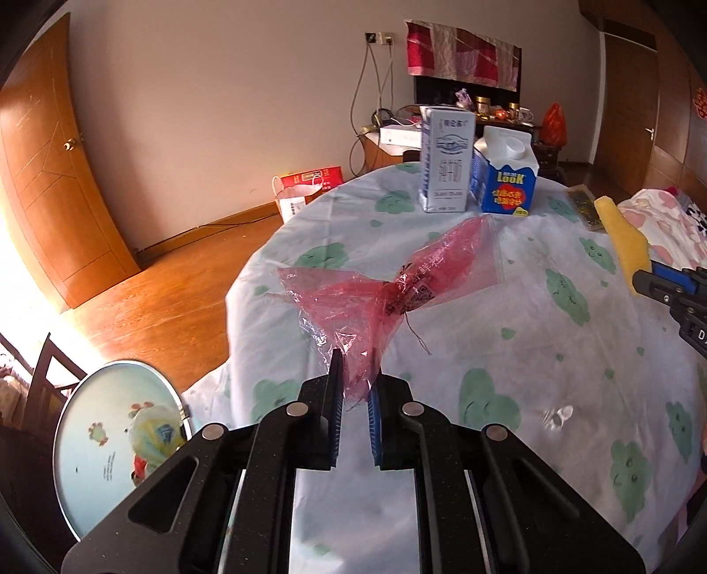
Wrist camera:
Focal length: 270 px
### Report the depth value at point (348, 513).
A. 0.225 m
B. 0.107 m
B

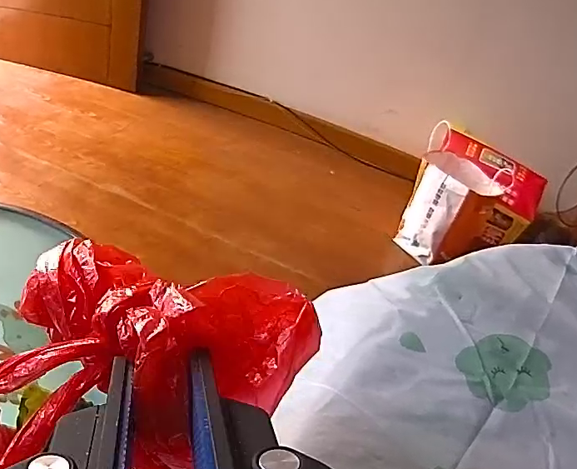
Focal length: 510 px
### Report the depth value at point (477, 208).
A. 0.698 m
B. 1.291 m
B

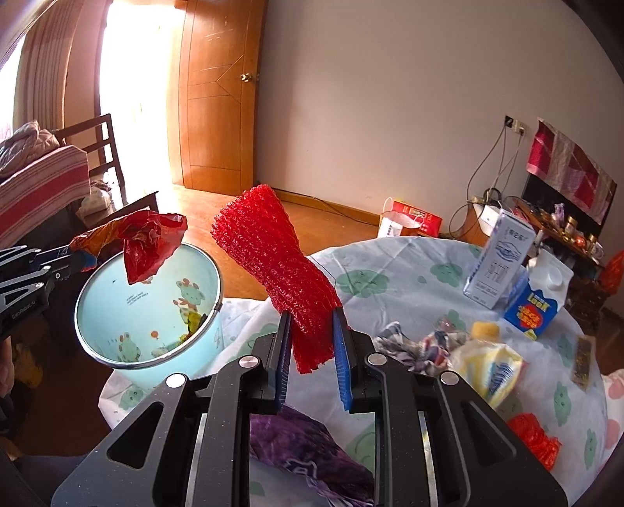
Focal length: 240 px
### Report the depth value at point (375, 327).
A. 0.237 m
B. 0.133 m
A

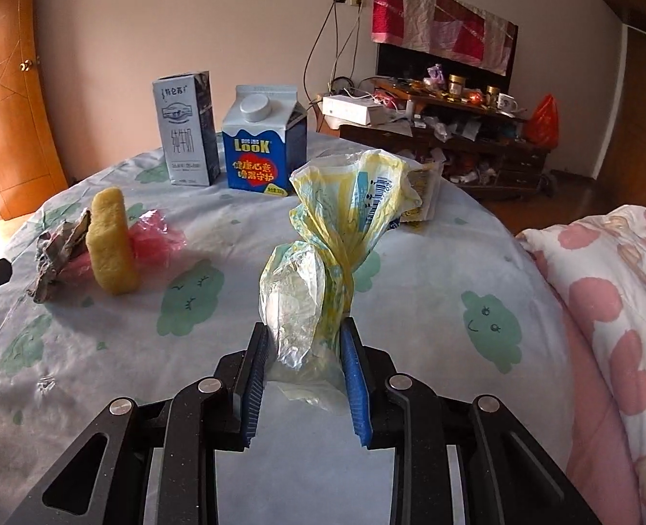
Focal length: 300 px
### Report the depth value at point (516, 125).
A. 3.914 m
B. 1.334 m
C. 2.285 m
B

